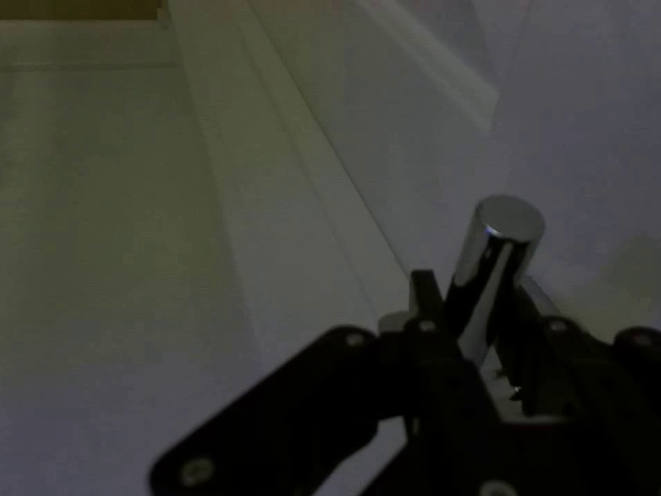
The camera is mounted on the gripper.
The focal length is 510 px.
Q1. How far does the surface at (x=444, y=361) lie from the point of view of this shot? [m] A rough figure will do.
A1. about 0.10 meters

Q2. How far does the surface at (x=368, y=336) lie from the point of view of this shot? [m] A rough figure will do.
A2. about 0.12 meters

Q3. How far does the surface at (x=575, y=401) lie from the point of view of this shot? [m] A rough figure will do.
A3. about 0.09 meters

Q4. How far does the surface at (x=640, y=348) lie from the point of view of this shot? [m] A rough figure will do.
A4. about 0.11 meters

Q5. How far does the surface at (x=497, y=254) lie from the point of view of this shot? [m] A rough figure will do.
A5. about 0.14 meters

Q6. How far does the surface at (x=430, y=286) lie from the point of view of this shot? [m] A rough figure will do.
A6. about 0.15 meters

